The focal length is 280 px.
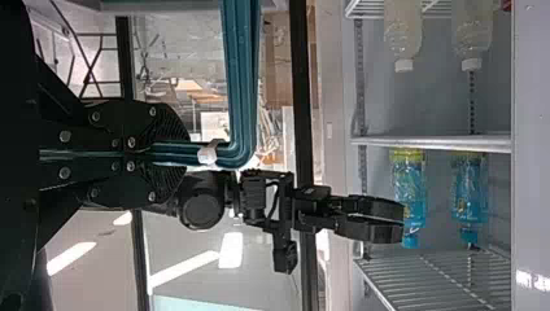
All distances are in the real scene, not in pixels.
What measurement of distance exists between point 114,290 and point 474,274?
2271 mm

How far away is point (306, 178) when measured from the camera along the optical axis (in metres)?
0.73

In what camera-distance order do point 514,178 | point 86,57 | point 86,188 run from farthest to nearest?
point 86,57
point 514,178
point 86,188

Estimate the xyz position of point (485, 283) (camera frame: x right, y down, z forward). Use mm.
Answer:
(442, 271, 585)

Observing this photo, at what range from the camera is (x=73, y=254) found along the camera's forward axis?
2050 millimetres

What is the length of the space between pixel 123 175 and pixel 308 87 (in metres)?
0.64

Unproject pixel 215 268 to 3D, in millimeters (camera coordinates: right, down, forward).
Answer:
(-181, 351, 857)

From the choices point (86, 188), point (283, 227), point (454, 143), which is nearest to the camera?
point (86, 188)

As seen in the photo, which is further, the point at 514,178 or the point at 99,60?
the point at 99,60

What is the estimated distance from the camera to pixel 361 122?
664mm

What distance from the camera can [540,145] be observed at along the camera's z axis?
0.528 ft

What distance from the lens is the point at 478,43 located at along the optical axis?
50.9 centimetres

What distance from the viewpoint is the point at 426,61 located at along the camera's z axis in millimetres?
672

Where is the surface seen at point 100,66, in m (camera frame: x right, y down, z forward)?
(-1.590, -0.800, 2.542)

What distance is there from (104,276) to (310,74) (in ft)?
7.13

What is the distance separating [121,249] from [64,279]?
48.2 centimetres

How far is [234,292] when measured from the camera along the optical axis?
855 millimetres

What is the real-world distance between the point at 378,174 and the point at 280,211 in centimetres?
32.0

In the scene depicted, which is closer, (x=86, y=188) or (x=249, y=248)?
(x=86, y=188)

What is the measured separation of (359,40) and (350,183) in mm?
340

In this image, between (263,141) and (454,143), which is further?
(263,141)

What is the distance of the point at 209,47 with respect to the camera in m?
0.90

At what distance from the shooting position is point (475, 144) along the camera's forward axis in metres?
0.27
